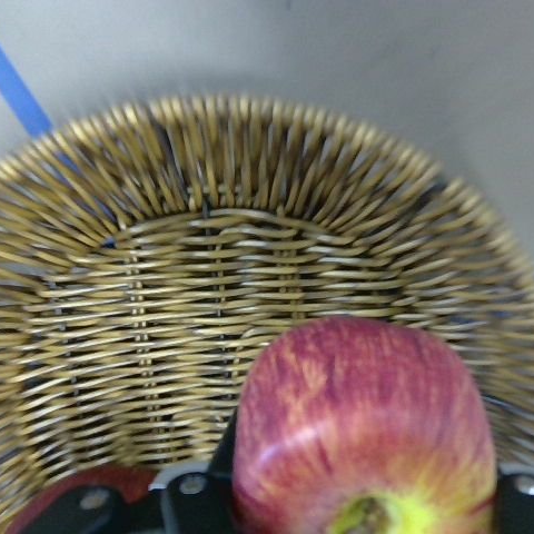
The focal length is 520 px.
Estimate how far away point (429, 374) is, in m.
0.112
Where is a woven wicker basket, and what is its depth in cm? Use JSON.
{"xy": [120, 266], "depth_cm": 20.8}
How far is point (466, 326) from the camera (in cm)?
21.0
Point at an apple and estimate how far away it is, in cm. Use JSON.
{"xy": [363, 431], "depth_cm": 10.4}
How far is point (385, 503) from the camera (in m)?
0.108
